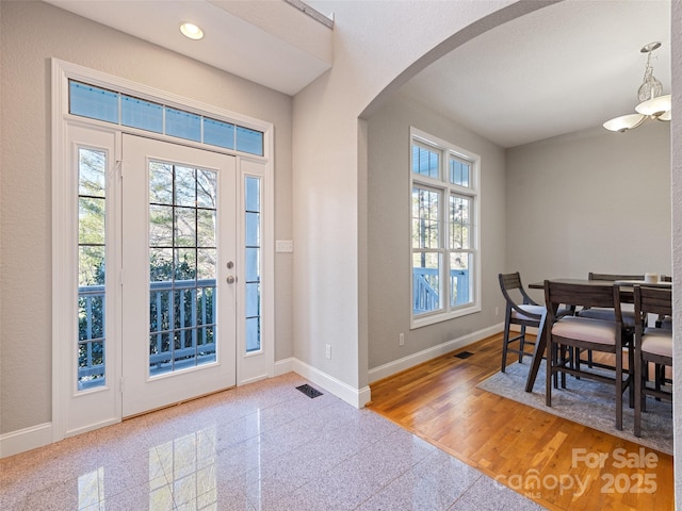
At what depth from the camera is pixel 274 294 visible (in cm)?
291

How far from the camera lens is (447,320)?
12.0ft

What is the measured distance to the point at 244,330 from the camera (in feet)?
8.98

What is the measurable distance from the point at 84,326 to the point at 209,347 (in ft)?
2.76

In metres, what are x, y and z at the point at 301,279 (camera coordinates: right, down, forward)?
(-0.38, 0.23, 2.96)

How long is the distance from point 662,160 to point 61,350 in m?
5.91

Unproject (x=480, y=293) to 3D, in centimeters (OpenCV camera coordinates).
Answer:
(187, 51, 420)

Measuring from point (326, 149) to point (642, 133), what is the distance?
12.6ft

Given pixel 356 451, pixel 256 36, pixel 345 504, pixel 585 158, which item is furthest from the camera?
pixel 585 158

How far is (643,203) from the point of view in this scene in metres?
3.69

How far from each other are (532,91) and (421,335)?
2.69m

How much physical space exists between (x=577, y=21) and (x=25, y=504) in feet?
13.9

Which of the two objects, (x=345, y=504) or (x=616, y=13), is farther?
(x=616, y=13)

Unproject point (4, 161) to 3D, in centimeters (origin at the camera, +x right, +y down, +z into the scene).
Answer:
(-192, -54, 178)

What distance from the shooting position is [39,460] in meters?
1.77

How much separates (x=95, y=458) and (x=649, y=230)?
219 inches

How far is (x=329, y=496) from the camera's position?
1505 mm

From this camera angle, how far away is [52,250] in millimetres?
1922

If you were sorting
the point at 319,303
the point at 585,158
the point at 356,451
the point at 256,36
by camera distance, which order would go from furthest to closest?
the point at 585,158, the point at 319,303, the point at 256,36, the point at 356,451

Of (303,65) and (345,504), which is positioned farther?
(303,65)

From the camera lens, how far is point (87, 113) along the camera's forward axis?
6.75 ft

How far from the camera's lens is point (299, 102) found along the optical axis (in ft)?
9.70

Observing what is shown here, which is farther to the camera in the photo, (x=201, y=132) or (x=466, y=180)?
(x=466, y=180)
